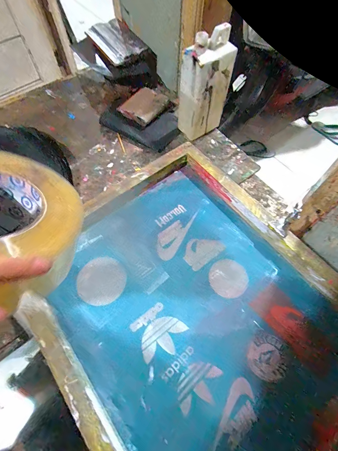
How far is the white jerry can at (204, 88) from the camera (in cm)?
53.6
